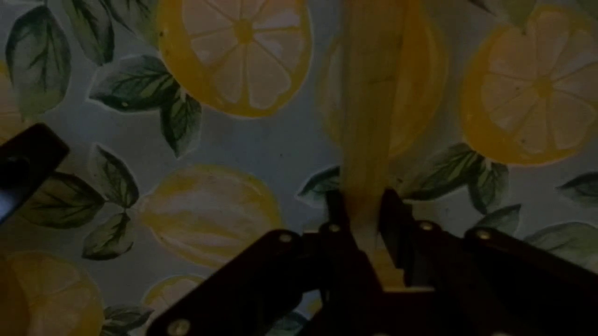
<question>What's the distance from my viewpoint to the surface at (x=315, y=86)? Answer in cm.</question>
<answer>It's roughly 17.3 centimetres from the lens.</answer>
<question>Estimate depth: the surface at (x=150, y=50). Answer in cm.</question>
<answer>It's 17.0 centimetres away.</answer>
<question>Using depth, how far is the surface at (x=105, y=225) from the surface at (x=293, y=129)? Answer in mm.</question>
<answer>Estimated: 127 millimetres.</answer>
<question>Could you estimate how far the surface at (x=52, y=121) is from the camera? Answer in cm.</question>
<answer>About 18.4 centimetres from the camera.</answer>
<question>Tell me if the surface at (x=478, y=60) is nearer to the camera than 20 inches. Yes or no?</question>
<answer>Yes</answer>
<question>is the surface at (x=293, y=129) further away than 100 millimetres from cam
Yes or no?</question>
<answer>Yes</answer>
